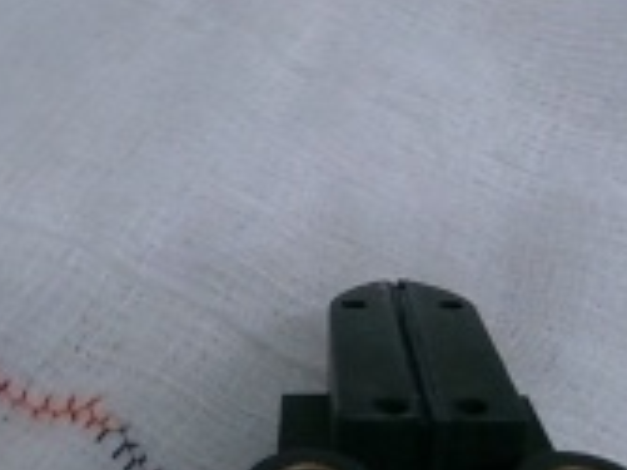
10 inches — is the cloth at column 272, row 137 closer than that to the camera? Yes
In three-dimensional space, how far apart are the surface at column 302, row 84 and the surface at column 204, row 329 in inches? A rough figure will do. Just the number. 2
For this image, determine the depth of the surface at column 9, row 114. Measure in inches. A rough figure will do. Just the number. 6
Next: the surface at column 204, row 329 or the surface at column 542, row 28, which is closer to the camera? surface at column 204, row 329
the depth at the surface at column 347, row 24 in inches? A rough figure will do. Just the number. 6
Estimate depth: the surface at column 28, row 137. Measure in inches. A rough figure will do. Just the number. 6
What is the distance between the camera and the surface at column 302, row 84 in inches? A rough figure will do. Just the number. 6
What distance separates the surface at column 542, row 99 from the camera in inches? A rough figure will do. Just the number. 6
